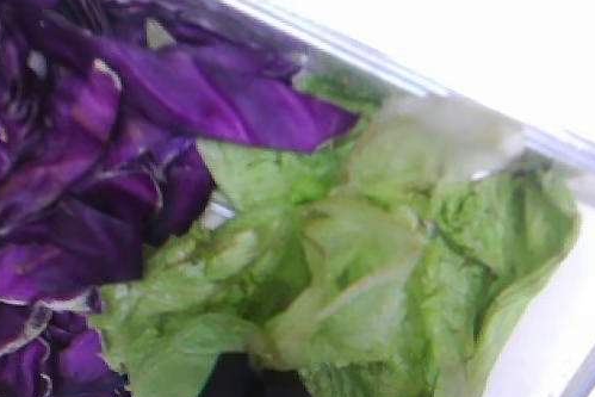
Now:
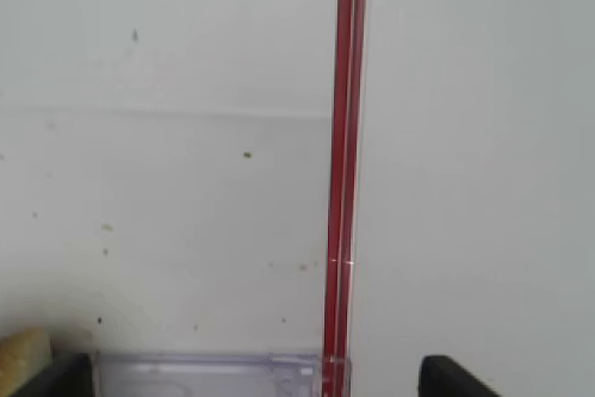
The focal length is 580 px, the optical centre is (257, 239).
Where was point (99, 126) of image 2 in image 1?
out of view
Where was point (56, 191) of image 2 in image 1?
out of view
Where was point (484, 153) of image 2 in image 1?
out of view
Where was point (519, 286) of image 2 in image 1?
out of view
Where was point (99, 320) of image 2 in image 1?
out of view
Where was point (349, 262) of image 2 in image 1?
out of view
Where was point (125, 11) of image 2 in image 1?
out of view
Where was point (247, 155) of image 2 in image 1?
out of view
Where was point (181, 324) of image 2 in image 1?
out of view
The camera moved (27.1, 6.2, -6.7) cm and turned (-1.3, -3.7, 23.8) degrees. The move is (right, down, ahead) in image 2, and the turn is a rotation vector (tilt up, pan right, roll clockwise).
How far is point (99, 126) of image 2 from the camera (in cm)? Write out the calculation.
In image 1: out of view, so can't triangulate
Estimated depth ≈ 24.1 cm
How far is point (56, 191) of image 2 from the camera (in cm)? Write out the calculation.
In image 1: out of view, so can't triangulate
Estimated depth ≈ 24.9 cm
